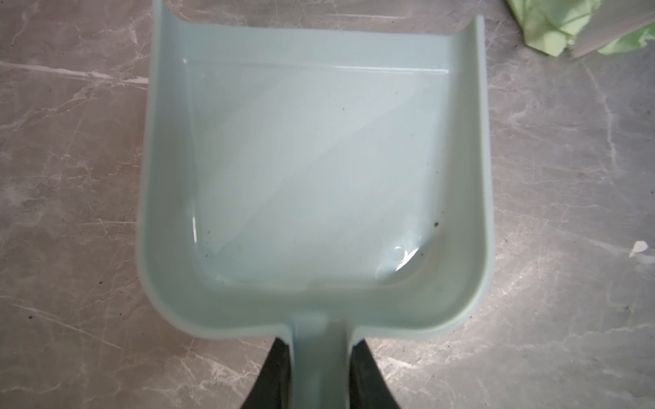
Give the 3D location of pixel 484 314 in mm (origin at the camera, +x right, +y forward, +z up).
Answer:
(120, 165, -77)

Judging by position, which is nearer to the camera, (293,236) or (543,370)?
(293,236)

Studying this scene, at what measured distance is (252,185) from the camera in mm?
99

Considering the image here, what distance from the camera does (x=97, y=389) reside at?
0.198 metres

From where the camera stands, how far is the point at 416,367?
0.169 m

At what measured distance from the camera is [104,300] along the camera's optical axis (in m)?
0.201

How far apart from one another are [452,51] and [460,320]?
98 mm

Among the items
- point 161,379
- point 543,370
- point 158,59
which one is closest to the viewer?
point 158,59

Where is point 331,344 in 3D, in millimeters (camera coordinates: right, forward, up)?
(4, 75, -44)

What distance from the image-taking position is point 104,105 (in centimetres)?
21.1

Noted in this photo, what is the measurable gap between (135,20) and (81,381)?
1.006 feet

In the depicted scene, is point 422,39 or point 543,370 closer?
point 422,39

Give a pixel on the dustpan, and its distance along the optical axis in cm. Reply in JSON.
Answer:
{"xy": [311, 169], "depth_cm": 9.9}

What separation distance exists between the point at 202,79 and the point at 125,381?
245 mm

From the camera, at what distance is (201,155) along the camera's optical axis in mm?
98

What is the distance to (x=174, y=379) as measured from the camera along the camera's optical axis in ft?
0.623

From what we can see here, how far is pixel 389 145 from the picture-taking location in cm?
9.9

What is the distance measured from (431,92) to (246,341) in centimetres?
20.4
